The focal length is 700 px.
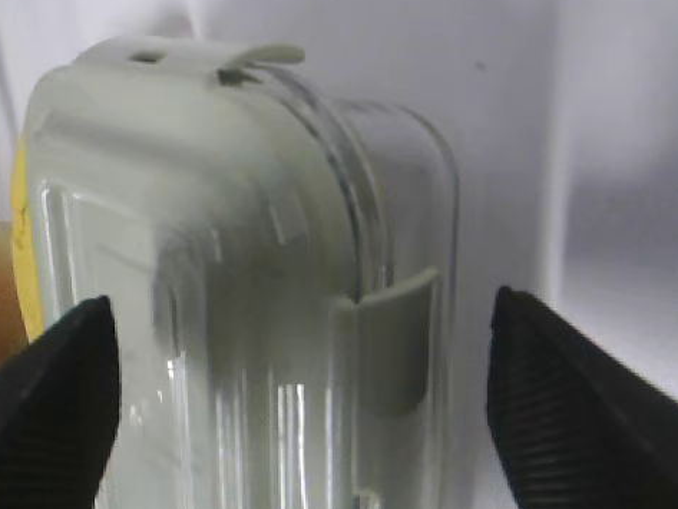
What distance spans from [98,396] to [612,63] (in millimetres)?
105

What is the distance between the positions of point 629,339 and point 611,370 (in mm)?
52

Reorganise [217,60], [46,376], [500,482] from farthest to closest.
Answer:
[500,482] > [217,60] > [46,376]

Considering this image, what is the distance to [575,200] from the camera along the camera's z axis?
0.461ft

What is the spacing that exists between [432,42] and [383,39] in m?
0.01

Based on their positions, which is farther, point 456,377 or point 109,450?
point 456,377

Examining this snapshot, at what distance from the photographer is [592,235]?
0.459ft

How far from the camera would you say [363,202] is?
0.11 meters

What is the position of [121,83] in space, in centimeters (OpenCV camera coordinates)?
(-4.3, -3.4, 13.6)

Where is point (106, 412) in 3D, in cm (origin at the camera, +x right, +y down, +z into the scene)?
(-3.7, 2.5, 11.3)

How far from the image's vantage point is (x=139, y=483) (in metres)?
0.16

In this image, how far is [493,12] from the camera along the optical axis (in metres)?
0.14

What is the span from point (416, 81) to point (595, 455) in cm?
9.7

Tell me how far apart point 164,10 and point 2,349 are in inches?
5.98

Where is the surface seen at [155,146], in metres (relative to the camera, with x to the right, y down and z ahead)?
(-0.033, -0.020, 0.126)

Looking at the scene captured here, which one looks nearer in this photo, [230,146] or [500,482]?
[230,146]

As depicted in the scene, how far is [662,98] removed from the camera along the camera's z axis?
0.408 feet

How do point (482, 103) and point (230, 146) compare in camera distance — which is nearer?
point (230, 146)

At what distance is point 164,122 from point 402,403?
0.213ft

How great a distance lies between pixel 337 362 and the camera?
0.12 metres

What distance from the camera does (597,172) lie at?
136 mm

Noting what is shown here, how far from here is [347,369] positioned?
0.12 metres

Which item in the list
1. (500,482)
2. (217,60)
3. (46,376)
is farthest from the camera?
(500,482)
